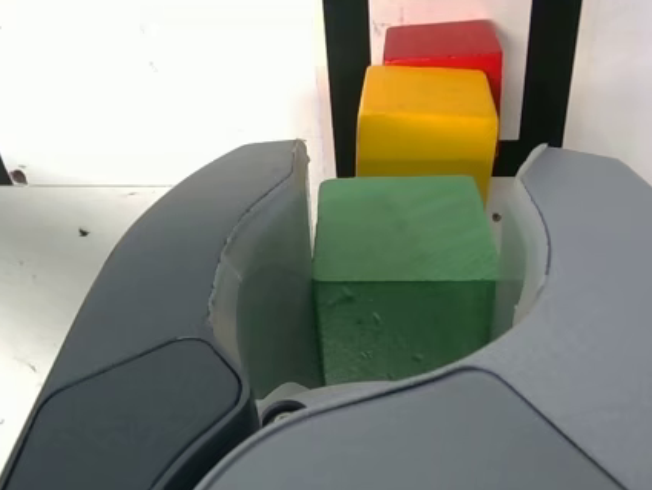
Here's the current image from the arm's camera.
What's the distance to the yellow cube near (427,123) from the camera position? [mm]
Somewhere near 176 mm.
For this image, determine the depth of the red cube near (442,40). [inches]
Its depth is about 8.4 in.
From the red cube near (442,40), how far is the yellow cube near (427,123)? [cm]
Approximately 5.4 cm.
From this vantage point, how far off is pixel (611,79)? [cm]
About 23.5 cm from the camera.
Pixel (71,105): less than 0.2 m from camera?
No.
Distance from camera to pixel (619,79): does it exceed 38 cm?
No.
